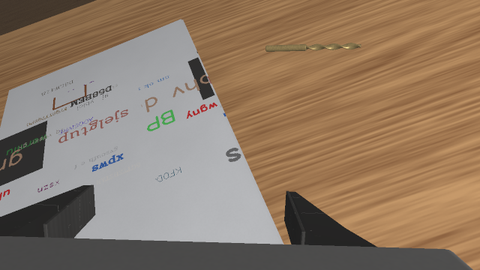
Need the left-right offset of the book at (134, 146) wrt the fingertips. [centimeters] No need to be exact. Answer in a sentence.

Relative to the jaws, the side-to-side position of the book at (134, 146) is 4 centimeters left.

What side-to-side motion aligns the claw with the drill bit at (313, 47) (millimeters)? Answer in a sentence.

Lining my fingers up with the drill bit at (313, 47) takes a sideways move of 72 millimeters right.

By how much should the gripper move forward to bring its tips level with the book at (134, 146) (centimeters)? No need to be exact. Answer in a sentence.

In the pointing direction, the distance still to close between the jaws and the book at (134, 146) is 5 centimeters.

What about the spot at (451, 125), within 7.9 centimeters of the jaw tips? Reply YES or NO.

NO

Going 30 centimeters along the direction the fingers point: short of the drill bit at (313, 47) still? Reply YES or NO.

NO

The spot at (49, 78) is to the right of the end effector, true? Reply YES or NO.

NO

